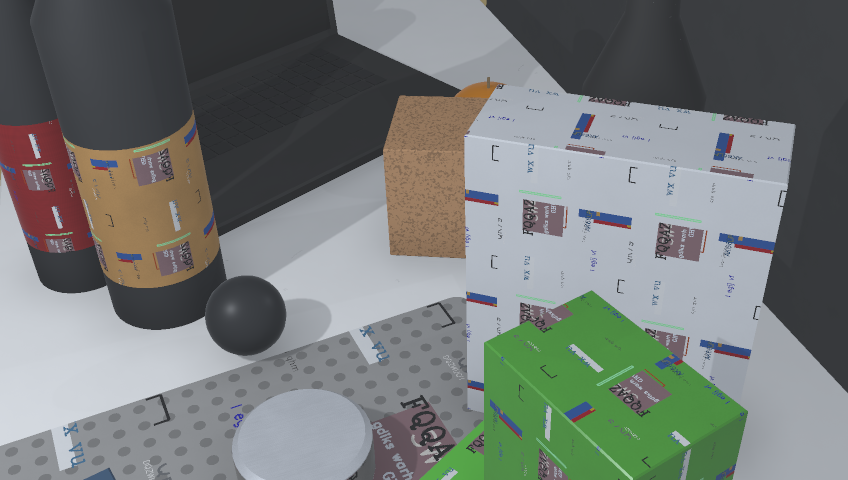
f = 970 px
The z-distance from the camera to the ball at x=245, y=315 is 66cm.
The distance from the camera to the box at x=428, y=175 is 74cm.
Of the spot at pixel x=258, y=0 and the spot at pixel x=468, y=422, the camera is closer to the spot at pixel x=468, y=422.
